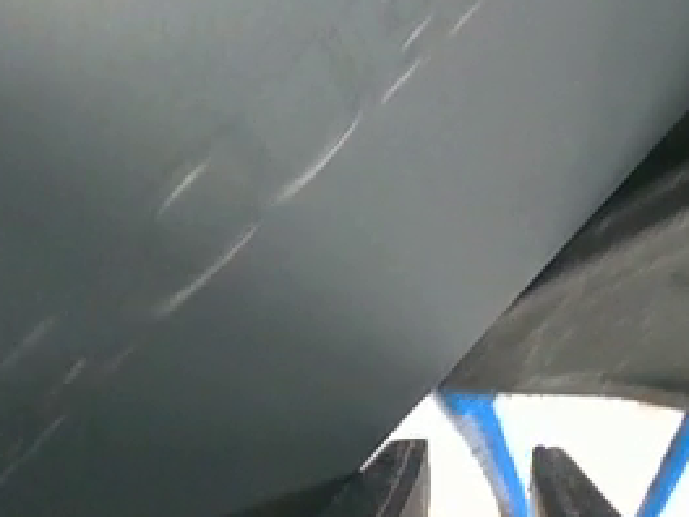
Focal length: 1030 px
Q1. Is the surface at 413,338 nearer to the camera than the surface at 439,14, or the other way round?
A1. the surface at 439,14

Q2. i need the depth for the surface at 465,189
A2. 11.1 cm

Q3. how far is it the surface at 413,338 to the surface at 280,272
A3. 2.8 cm

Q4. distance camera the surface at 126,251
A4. 8.3 cm

